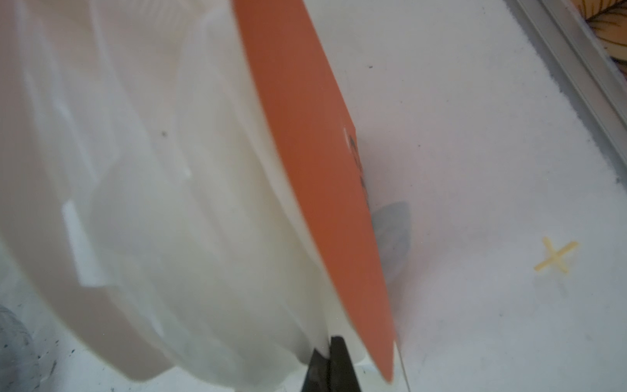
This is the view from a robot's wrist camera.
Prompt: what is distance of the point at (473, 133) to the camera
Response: 0.145m

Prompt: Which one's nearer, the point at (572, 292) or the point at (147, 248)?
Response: the point at (147, 248)

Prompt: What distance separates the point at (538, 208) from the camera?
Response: 0.132m

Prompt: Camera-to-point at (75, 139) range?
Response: 0.056m

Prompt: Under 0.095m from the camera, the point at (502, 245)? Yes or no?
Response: no

